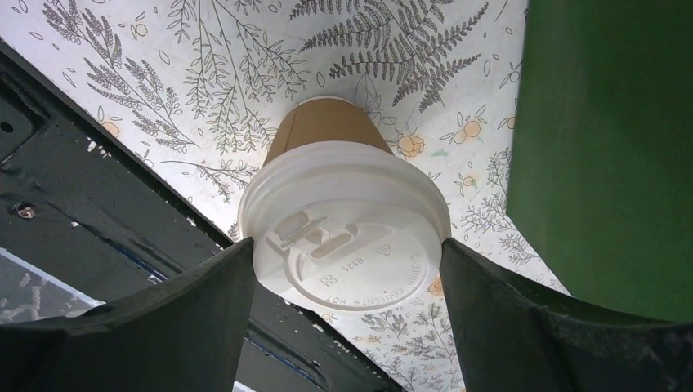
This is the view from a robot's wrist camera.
Input: Depth estimate for the green bag at (x=605, y=147), please.
Output: approximately 161 mm
Input: Which is closer to where the photo was taken from, the takeout coffee at (x=347, y=220) or the spot at pixel (x=92, y=55)?
Output: the takeout coffee at (x=347, y=220)
Input: How far into the scene is the spot at pixel (x=195, y=249), counting from the camera?
Output: approximately 278 mm
Input: please estimate depth for the spot at pixel (x=425, y=78)
Output: approximately 223 mm
Input: Checking: how far is the spot at pixel (x=379, y=169) from my camera right now?
Output: approximately 133 mm
Input: Is the camera more than 300 mm away from the spot at pixel (x=376, y=193)?
Output: no
Input: I'm trying to figure out if the spot at pixel (x=373, y=360) or the spot at pixel (x=356, y=49) is closer to the camera. Which?
Output: the spot at pixel (x=356, y=49)
